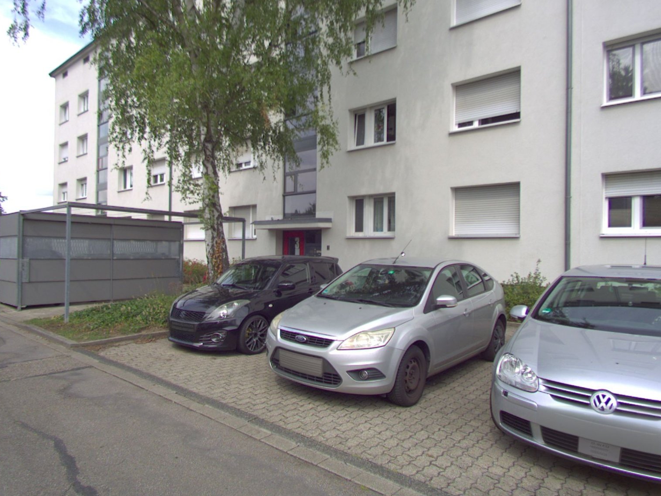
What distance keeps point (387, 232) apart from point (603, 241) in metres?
5.47

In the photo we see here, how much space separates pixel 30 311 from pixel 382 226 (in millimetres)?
9899

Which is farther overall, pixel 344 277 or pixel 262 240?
pixel 262 240

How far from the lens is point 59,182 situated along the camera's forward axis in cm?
2941

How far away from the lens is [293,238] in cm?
1680

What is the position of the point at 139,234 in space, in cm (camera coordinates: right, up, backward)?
(-548, 38, -1200)

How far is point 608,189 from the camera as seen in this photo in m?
10.1

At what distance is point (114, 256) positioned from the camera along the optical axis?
11.4m

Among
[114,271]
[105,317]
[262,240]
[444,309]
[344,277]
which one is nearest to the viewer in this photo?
[444,309]

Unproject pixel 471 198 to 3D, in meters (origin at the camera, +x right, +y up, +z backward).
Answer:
(3.73, 1.27, -11.88)

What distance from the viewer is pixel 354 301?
517 cm

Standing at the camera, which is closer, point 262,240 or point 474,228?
point 474,228

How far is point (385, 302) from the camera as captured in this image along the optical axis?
16.5 ft

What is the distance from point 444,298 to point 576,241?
669cm

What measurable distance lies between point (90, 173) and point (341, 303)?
2663cm

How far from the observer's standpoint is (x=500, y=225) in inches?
450

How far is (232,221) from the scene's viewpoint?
35.9 feet

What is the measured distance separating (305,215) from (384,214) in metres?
4.78

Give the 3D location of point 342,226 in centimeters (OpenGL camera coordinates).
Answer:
(38, 67, -1411)

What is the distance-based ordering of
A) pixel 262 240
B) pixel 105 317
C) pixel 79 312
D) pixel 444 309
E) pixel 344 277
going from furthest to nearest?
pixel 262 240
pixel 79 312
pixel 105 317
pixel 344 277
pixel 444 309

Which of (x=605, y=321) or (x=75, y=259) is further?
(x=75, y=259)

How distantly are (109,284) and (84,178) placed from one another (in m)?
19.2

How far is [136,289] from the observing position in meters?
11.9
